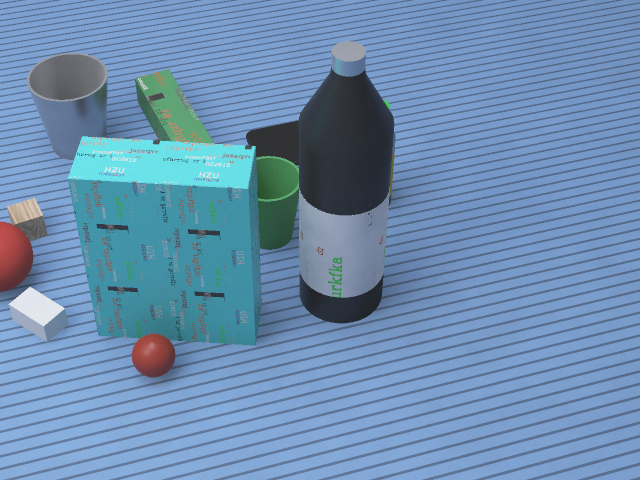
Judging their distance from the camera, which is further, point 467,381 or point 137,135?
point 137,135

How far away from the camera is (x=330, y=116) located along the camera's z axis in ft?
3.322

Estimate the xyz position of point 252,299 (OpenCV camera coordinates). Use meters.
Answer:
(-0.066, 0.058, 1.111)

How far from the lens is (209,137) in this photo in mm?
1328

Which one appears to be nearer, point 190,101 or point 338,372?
point 338,372

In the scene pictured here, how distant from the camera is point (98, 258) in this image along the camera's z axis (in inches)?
42.72

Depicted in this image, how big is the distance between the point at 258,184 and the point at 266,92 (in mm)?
235

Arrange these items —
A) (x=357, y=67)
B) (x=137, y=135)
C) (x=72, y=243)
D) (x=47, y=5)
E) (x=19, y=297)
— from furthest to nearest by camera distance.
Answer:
1. (x=47, y=5)
2. (x=137, y=135)
3. (x=72, y=243)
4. (x=19, y=297)
5. (x=357, y=67)

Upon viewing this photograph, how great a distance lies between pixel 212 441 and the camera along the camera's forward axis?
1079 mm

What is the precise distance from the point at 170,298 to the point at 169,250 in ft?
0.222

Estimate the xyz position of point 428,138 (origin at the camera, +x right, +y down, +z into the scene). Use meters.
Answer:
(0.132, -0.124, 1.394)

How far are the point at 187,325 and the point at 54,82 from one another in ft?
1.272

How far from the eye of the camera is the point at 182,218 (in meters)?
1.039

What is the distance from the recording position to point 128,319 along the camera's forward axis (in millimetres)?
1146

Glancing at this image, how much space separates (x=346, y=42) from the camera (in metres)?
1.003

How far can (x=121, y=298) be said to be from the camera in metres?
1.124

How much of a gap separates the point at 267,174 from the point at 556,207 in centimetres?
33.5
